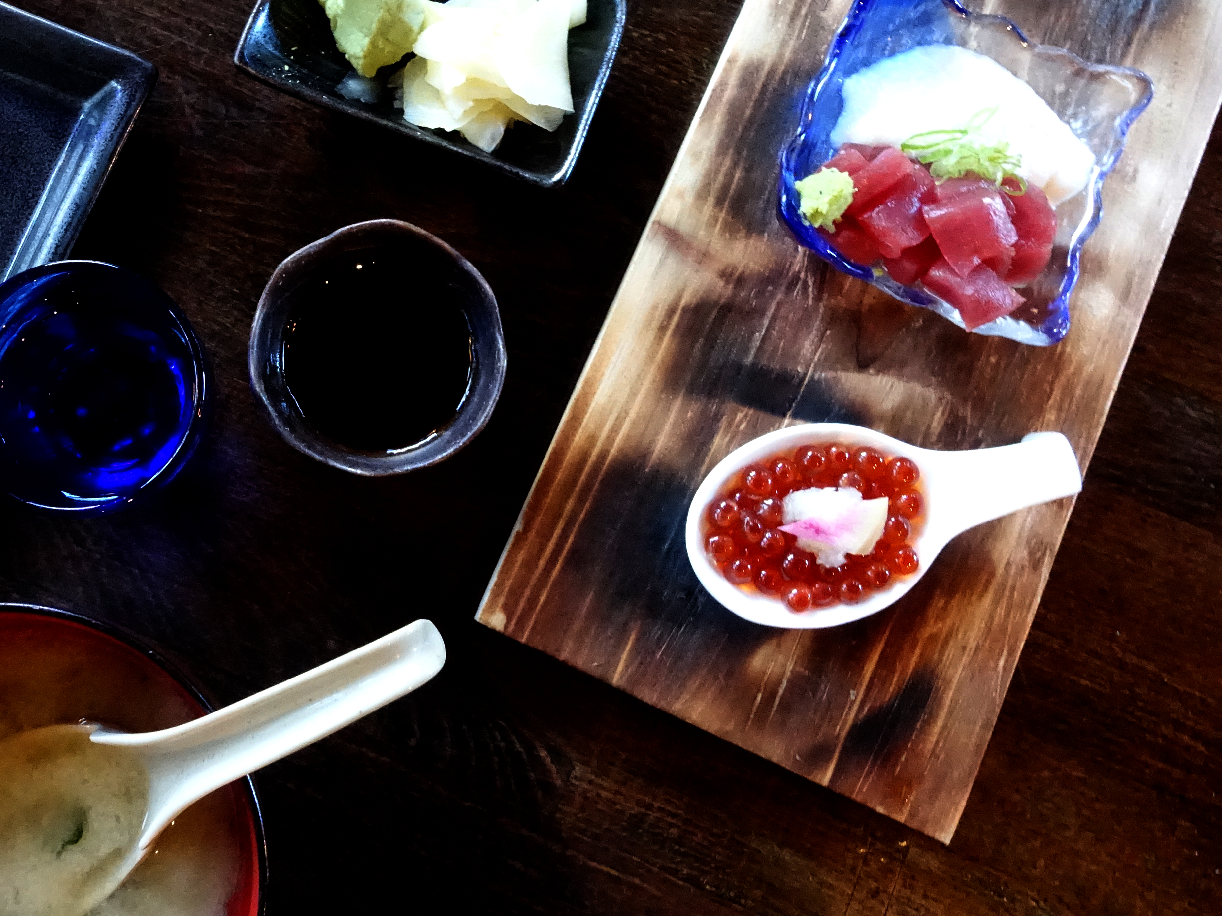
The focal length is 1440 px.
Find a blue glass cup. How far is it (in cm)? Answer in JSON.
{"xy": [75, 388], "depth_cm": 43.9}
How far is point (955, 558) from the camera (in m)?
0.467
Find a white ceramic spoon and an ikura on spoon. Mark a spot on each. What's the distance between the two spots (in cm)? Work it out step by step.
White ceramic spoon: pixel (940, 489), depth ~ 44.8 cm
Ikura on spoon: pixel (851, 518), depth ~ 43.0 cm
Gap in the image plane ~ 3.3 cm
Depth gap = 44.8 - 43.0 = 1.8 cm
Total distance = sqrt(gap in the image plane**2 + depth gap**2) = sqrt(3.3**2 + 1.8**2) = 3.8 cm
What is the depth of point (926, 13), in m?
0.474
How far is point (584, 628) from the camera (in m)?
0.458
